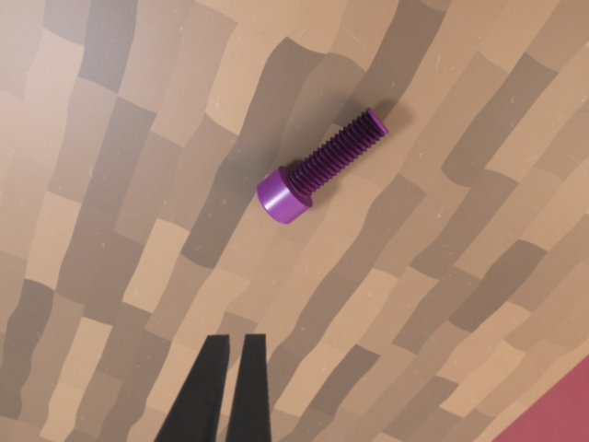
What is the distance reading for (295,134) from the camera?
0.28 metres

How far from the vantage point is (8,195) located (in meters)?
0.31

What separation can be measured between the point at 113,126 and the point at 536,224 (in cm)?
27.5

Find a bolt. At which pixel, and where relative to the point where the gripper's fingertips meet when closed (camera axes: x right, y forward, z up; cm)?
(316,170), offset (2.7, 14.7, 6.1)

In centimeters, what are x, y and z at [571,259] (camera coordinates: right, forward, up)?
(18.7, 31.5, -2.6)

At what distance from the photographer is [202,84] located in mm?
270

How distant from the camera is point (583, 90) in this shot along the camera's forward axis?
0.26 meters

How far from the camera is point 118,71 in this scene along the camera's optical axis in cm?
26.9

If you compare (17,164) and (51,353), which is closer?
(17,164)

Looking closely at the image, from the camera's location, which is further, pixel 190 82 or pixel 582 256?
pixel 582 256

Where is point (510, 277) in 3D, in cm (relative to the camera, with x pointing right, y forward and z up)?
(15.0, 32.4, -3.9)

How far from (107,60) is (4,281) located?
190mm

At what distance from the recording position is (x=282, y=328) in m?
0.35

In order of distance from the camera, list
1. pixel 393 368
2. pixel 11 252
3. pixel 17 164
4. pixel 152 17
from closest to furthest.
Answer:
pixel 152 17, pixel 17 164, pixel 11 252, pixel 393 368

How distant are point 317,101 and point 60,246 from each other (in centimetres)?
20.6

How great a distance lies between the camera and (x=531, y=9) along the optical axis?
24.5 cm

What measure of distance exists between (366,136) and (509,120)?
0.288 ft

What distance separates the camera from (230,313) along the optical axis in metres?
0.35
